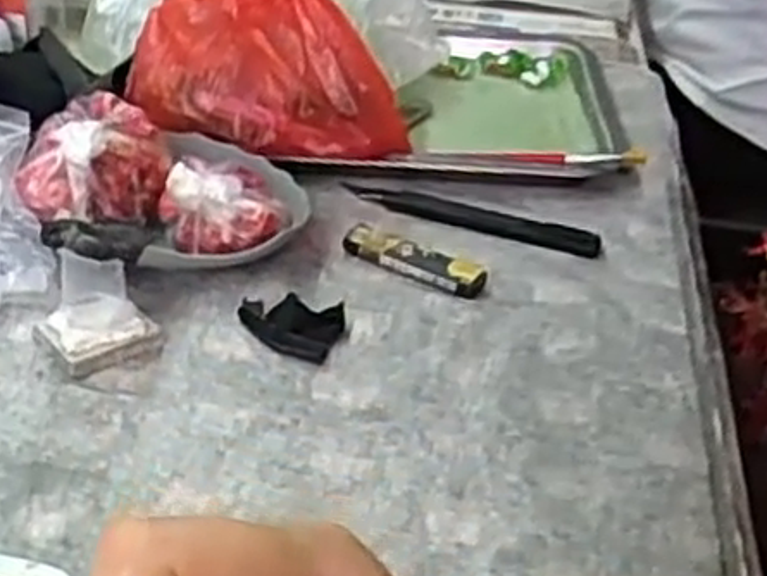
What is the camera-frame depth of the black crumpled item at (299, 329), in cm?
55.1
